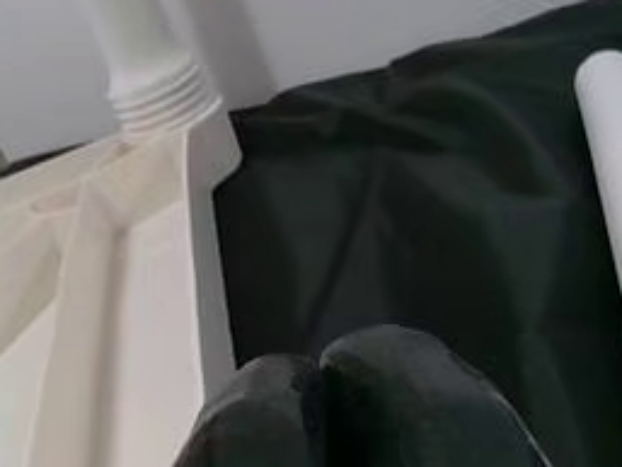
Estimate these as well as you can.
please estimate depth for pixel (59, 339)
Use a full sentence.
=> Seen from the camera, pixel (59, 339) lies at a depth of 29.3 cm.
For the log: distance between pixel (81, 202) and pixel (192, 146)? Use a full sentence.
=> The distance of pixel (81, 202) from pixel (192, 146) is about 5.1 cm.
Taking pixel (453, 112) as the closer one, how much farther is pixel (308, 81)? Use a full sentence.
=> Compared with pixel (453, 112), pixel (308, 81) is farther from the lens by 11.2 cm.
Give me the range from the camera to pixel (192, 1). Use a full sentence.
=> From where the picture was taken, pixel (192, 1) is about 49.0 cm away.
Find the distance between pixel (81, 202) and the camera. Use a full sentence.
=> The distance from the camera to pixel (81, 202) is 38.4 cm.
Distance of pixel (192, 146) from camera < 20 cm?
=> no
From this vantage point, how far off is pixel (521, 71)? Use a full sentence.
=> Relative to the camera, pixel (521, 71) sits at a depth of 39.5 cm.
